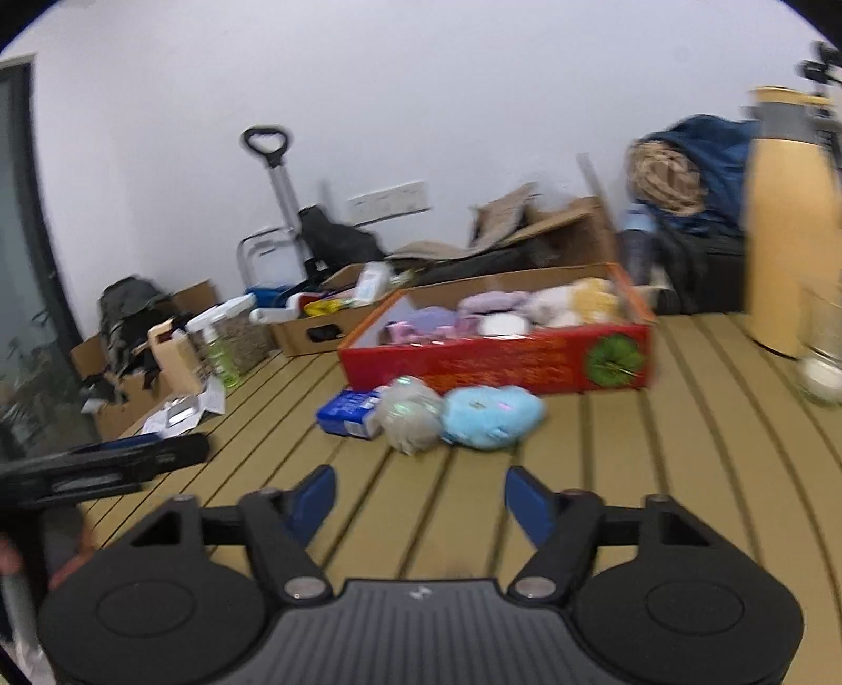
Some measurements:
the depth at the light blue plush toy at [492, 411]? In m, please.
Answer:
Depth: 0.324 m.
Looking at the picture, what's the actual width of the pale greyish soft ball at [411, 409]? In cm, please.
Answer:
6.4 cm
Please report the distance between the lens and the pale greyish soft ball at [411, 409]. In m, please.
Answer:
Roughly 0.330 m from the viewpoint.
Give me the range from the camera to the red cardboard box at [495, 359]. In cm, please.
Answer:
I'd estimate 37.1 cm.
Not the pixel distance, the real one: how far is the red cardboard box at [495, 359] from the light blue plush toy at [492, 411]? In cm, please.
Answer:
That's roughly 6.7 cm.
